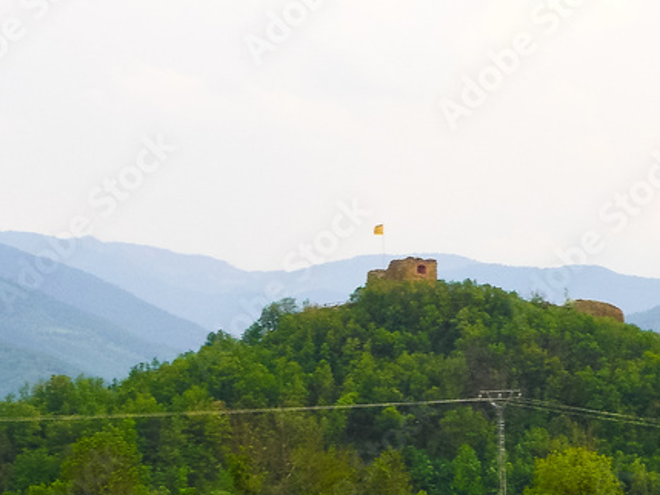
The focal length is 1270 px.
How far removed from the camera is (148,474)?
78416mm

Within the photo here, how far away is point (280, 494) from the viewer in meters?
64.6

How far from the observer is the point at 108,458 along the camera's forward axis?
66795mm

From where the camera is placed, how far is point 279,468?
241ft
